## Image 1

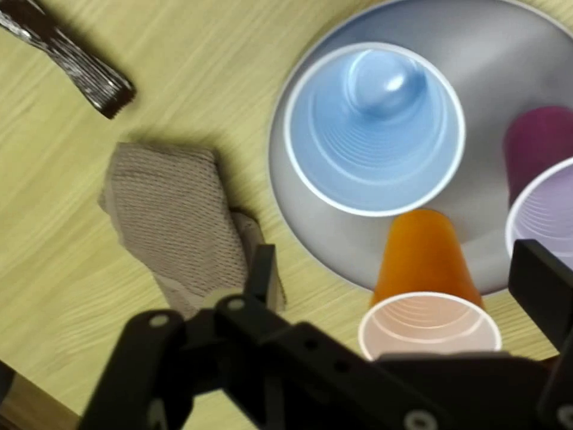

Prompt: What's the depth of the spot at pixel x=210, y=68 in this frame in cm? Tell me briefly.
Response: I'd say 35.1 centimeters.

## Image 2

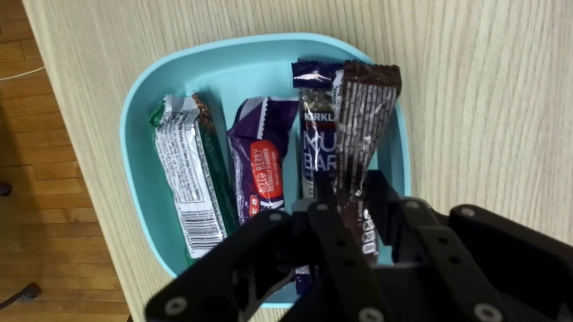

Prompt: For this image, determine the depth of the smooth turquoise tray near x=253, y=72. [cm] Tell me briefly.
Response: About 21.8 centimeters from the camera.

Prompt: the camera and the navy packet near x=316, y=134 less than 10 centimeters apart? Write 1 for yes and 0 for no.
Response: 0

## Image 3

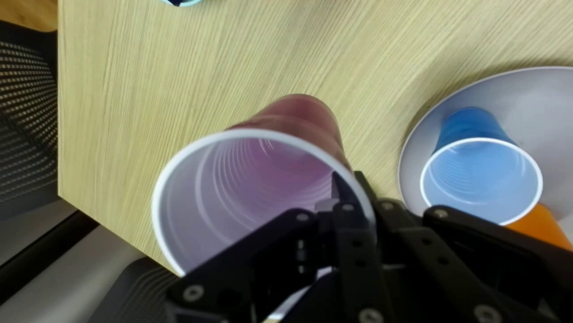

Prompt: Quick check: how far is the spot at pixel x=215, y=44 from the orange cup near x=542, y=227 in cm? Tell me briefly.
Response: They're about 44.6 centimeters apart.

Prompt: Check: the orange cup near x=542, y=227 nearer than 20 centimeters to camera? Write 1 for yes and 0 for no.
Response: 0

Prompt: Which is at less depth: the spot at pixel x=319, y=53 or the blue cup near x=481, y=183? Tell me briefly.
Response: The blue cup near x=481, y=183 sits closer.

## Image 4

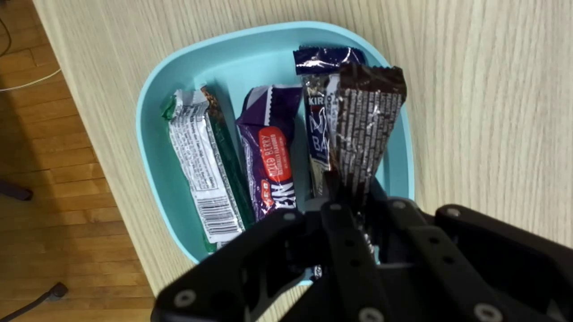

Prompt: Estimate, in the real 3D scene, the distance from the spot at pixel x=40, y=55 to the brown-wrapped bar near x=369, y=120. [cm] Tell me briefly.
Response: Roughly 131.8 centimeters in a straight line.

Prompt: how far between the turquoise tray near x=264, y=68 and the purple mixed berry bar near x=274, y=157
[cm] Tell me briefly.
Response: Looks like 6.8 centimeters.

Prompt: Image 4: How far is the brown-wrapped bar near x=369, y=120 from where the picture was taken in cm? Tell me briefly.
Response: Around 13.1 centimeters.

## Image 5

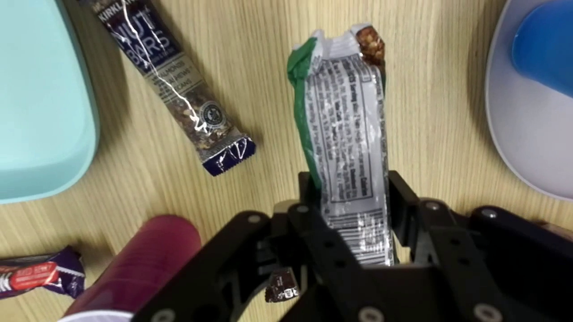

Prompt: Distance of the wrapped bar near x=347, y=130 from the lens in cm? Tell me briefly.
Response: The camera is 13.5 centimeters from the wrapped bar near x=347, y=130.

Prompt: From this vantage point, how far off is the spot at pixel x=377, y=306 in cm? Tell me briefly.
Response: About 7.1 centimeters from the camera.

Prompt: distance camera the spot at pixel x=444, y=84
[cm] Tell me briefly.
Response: Close to 25.8 centimeters.

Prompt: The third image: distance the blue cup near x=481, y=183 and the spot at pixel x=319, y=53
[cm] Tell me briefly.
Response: Approximately 23.2 centimeters.

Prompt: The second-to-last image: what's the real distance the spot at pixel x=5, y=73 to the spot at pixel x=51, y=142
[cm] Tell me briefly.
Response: Estimated: 26.8 centimeters.

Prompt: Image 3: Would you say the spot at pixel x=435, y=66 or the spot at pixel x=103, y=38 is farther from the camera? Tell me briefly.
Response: The more distant is the spot at pixel x=103, y=38.

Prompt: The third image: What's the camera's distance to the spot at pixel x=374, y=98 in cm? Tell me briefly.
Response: Somewhere near 40.3 centimeters.

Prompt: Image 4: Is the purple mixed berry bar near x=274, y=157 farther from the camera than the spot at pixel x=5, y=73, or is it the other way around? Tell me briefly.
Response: The spot at pixel x=5, y=73 is further.

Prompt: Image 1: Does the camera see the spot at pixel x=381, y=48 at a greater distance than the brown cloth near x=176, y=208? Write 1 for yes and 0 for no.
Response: 0

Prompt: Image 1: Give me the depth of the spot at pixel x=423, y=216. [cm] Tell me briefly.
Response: It's about 35.8 centimeters away.

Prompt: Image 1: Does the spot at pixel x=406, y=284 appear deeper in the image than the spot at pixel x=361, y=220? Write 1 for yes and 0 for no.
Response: 0

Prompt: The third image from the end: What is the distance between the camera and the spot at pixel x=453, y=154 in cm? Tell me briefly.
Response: About 38.6 centimeters.

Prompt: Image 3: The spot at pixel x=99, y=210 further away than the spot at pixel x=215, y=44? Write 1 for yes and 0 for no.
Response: 1

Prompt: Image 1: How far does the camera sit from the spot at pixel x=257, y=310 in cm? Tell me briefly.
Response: I'd say 11.0 centimeters.

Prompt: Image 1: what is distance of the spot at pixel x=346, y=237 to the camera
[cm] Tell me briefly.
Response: 40.0 centimeters.

